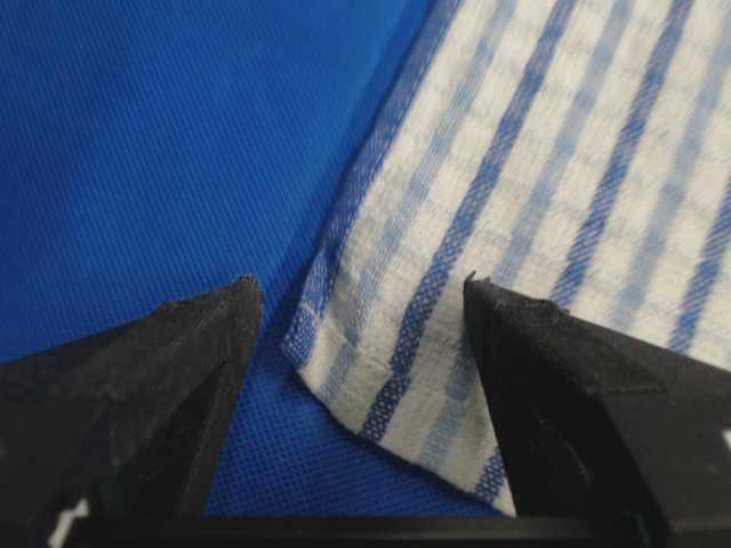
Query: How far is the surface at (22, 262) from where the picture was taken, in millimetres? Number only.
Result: 168
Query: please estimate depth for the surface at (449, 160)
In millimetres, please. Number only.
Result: 163
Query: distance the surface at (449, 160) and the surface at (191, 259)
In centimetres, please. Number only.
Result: 6.2
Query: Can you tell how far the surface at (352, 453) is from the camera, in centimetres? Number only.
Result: 15.5
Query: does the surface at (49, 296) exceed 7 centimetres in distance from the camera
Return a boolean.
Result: true
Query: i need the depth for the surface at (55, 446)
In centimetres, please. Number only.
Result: 8.9
